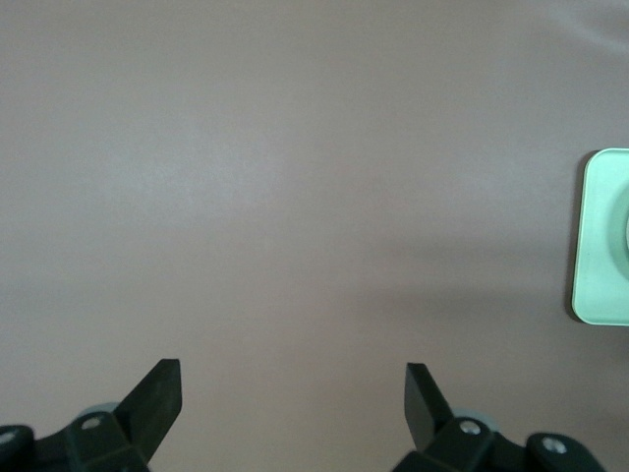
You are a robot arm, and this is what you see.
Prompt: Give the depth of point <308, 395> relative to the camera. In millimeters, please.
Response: Close to 598 millimeters.

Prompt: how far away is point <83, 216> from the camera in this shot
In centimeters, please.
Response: It's 57.8 centimeters away.

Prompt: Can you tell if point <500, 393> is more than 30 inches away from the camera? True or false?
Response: false

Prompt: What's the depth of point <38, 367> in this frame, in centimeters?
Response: That's 59.8 centimeters.

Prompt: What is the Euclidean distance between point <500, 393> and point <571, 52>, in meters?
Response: Around 0.526 meters, point to point.

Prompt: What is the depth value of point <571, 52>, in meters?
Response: It's roughly 0.555 meters from the lens.

